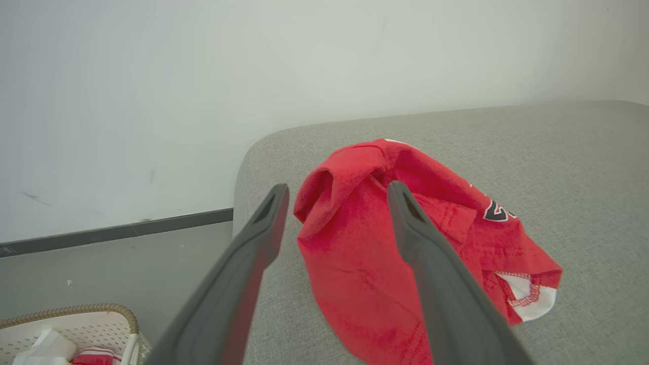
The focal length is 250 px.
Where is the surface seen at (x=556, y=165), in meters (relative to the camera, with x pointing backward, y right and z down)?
(-0.308, 0.291, -0.019)

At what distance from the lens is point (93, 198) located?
21.83 inches

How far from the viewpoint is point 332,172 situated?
0.400 feet

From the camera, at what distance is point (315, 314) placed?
18.5 cm

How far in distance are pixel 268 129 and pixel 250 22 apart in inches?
7.87

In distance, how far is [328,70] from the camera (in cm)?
47.7

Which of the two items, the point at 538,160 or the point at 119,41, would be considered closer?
the point at 538,160

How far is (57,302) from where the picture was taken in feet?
1.645

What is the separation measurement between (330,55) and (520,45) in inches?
16.02

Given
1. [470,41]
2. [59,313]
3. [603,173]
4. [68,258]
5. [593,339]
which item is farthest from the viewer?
[68,258]

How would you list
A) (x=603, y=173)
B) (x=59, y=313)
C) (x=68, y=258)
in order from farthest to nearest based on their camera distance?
(x=68, y=258) → (x=59, y=313) → (x=603, y=173)

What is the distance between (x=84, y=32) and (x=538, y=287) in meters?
0.632

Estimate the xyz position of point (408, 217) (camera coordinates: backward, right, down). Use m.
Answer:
(-0.084, 0.027, 0.012)

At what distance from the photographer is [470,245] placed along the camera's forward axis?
171mm

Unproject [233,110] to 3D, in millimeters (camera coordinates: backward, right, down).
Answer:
(-491, -181, -139)

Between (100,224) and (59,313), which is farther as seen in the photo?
(100,224)

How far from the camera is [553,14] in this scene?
1.572 feet

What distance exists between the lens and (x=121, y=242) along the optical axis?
2.043ft

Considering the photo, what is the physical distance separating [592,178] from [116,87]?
2.341 ft

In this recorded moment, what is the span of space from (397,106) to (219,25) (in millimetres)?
378

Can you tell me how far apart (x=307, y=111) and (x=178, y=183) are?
0.346 metres

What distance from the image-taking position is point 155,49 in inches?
15.59

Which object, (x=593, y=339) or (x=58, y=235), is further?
(x=58, y=235)
